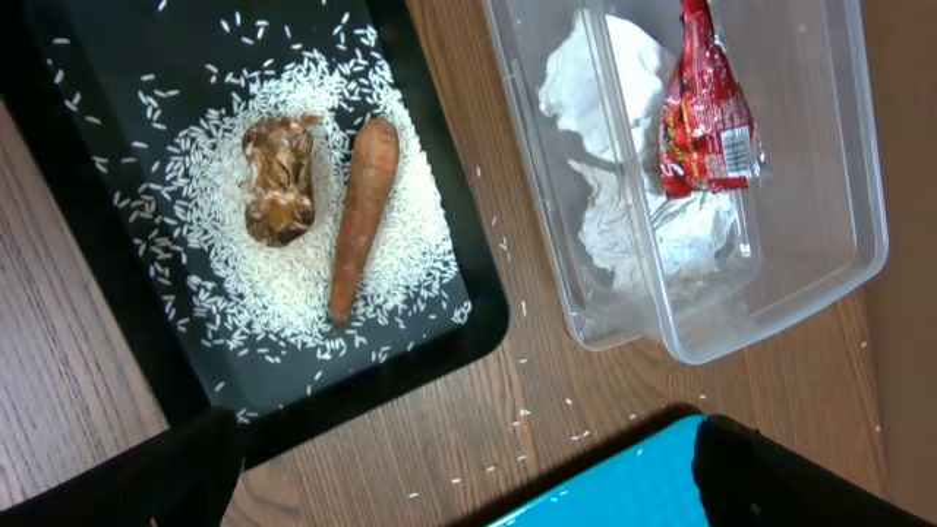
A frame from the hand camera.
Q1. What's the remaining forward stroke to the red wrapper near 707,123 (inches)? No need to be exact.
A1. 11 in

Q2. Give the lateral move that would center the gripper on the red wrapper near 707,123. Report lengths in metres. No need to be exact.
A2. right 0.17 m

